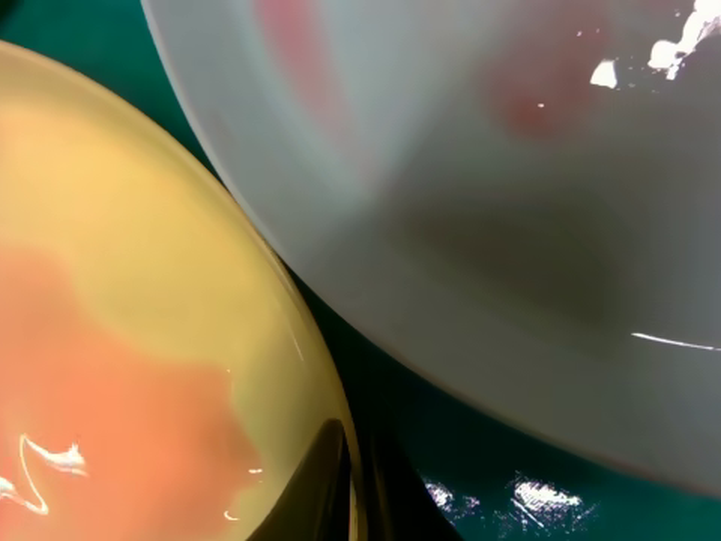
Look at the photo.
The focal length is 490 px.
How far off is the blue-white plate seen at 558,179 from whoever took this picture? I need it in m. 0.084 meters.
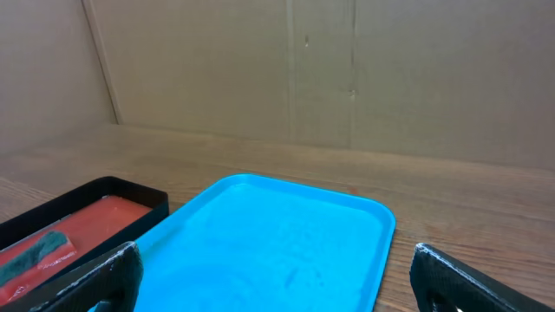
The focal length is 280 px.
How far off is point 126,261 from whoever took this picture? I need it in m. 0.086 meters.
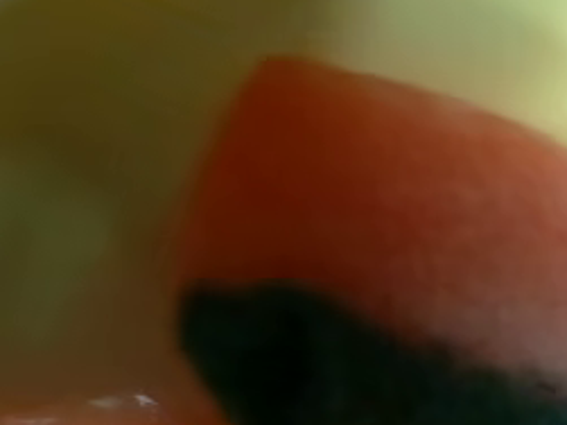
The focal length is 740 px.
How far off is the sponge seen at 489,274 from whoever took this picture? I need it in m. 0.073 meters.
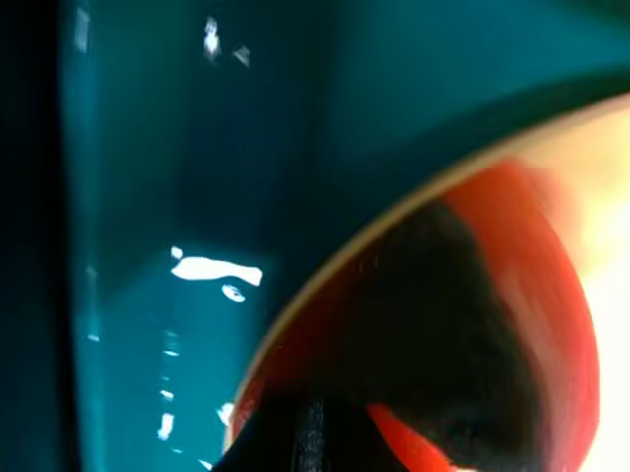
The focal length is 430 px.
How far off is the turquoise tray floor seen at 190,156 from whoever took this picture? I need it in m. 0.084 meters.
